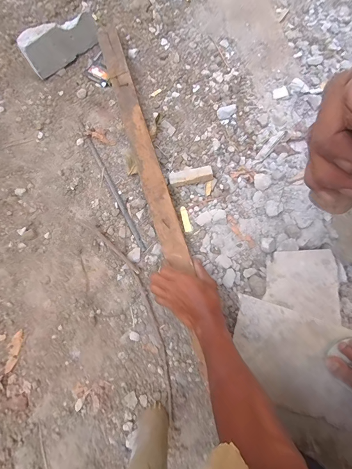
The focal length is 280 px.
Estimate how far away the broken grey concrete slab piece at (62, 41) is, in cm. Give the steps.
Endpoints: (26, 60), (93, 19)
True size: about 20.4 cm
Apparent size = sqrt((93 - 26)^2 + (60 - 19)^2) = 79 px
Distance from the camera = focal length * true size / apparent size = 280 * 20.4 / 79 = 72.3 cm
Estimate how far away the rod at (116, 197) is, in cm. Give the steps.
Endpoints: (87, 136), (144, 251)
True size: about 30.2 cm
Apparent size = sqrt((144 - 87)^2 + (251 - 136)^2) = 128 px
Distance from the camera = focal length * true size / apparent size = 280 * 30.2 / 128 = 66.1 cm
